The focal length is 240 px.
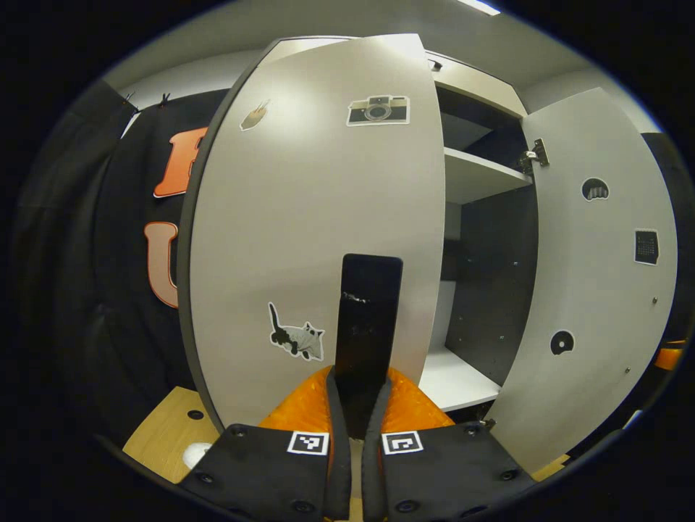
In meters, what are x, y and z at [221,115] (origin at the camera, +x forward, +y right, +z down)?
(0.092, -0.072, -0.094)

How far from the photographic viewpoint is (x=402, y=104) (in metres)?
0.09

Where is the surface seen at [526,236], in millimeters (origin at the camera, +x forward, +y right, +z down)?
(138, 137, -22)

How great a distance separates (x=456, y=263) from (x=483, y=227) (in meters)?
0.06

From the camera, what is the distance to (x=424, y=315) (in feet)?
0.30

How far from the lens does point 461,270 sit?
23.6cm

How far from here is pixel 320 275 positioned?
0.307 ft

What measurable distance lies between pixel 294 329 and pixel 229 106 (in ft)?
0.47

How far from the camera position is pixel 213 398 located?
0.331 feet

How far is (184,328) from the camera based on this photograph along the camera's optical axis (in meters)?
0.10

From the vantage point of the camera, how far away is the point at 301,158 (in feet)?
0.30

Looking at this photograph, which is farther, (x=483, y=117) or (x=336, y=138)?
(x=483, y=117)

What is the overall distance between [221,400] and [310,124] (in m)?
0.18

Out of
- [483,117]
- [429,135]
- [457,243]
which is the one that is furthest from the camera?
[457,243]

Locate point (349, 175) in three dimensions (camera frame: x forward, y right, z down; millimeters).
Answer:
(90, 1, -40)

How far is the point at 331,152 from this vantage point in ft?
0.29

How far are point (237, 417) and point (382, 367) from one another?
10.5cm

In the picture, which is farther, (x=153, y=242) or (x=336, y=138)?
(x=153, y=242)

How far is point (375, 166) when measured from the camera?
90 millimetres

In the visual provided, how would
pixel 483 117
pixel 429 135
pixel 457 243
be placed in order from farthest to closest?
pixel 457 243, pixel 483 117, pixel 429 135

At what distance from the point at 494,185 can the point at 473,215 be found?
0.216ft

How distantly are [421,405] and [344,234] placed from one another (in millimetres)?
89

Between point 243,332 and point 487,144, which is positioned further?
point 487,144
